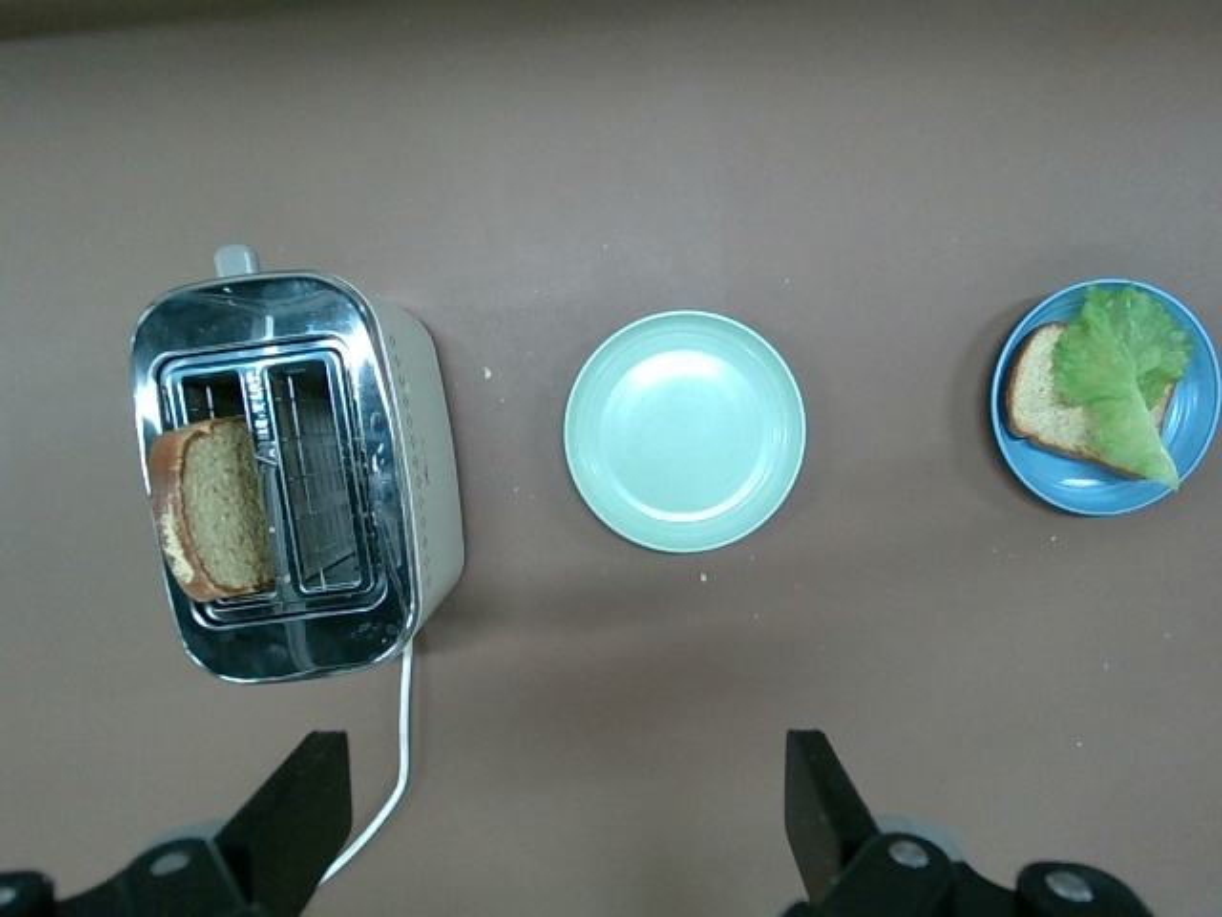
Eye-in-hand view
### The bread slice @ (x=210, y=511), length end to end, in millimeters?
100 millimeters.

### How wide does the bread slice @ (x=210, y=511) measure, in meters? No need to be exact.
0.06 meters.

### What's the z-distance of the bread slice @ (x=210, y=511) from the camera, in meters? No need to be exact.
0.42 meters.

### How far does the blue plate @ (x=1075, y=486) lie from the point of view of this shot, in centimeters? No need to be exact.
63 centimeters.

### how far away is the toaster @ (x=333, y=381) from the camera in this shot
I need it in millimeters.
436 millimeters.

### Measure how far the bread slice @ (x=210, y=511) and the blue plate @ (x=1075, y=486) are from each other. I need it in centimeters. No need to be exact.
66 centimeters.

